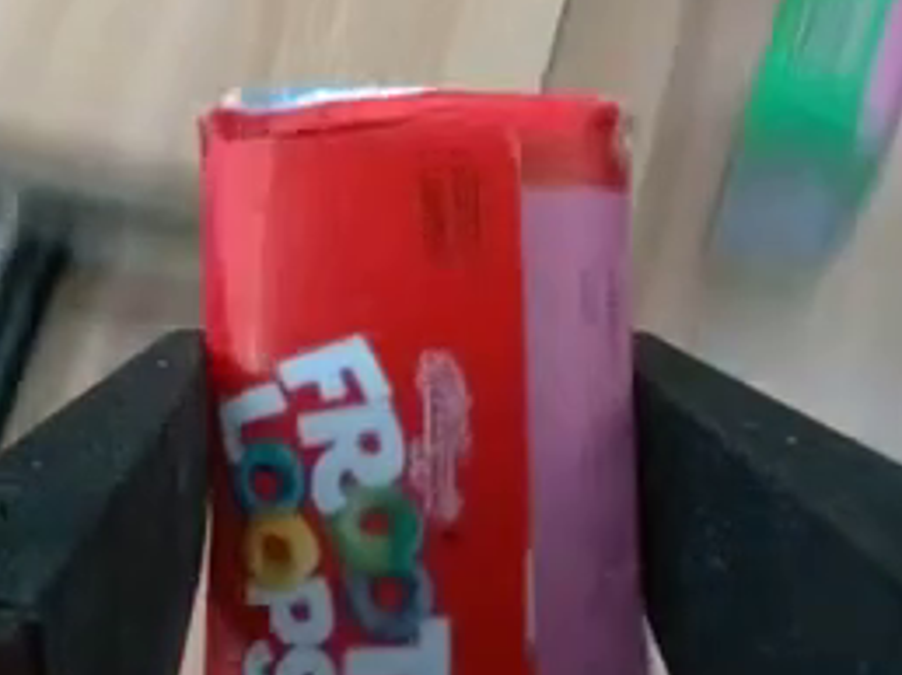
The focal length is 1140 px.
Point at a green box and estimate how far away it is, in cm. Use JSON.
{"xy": [830, 96], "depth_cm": 31.8}
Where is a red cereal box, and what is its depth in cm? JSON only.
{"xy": [424, 638], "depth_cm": 8.8}
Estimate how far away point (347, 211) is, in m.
0.091
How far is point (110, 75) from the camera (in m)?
0.352
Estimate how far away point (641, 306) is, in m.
0.432
